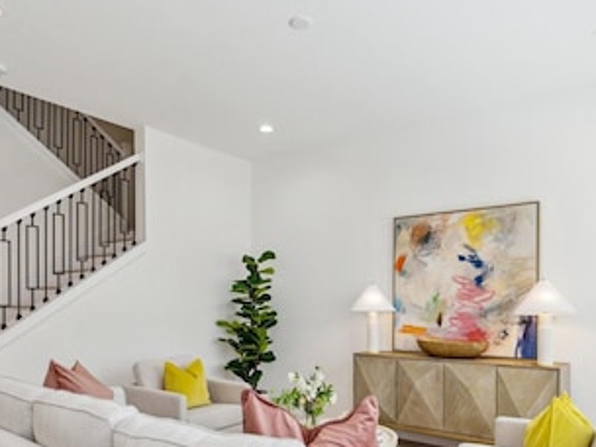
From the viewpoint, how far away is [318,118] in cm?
490

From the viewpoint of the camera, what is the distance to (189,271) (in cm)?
540

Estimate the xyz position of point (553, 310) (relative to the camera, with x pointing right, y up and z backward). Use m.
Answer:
(1.85, -0.64, -3.74)

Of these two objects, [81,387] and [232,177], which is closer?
[81,387]

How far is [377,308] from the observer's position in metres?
4.68

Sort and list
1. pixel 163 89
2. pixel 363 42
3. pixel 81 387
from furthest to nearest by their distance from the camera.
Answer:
1. pixel 163 89
2. pixel 363 42
3. pixel 81 387

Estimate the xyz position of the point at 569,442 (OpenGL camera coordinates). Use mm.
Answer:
(1176, -950, -2160)

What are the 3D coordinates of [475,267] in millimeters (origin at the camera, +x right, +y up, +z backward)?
(1488, -391, -4402)

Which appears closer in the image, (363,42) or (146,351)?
(363,42)

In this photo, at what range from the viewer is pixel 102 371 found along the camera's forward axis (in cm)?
456

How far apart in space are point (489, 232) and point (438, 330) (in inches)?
36.8

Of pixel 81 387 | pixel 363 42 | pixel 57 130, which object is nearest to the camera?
pixel 81 387

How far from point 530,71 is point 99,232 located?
466cm

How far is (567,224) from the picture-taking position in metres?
4.07

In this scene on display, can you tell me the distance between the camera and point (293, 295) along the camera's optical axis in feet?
18.5

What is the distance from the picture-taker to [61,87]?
14.0ft

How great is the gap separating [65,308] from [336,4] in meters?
3.18

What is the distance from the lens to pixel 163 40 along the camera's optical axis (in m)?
3.54

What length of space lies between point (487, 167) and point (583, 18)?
4.92 ft

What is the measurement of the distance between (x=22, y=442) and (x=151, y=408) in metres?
2.09

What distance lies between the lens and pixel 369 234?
5176mm

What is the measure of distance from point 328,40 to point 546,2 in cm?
124

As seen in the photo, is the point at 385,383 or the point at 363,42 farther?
the point at 385,383
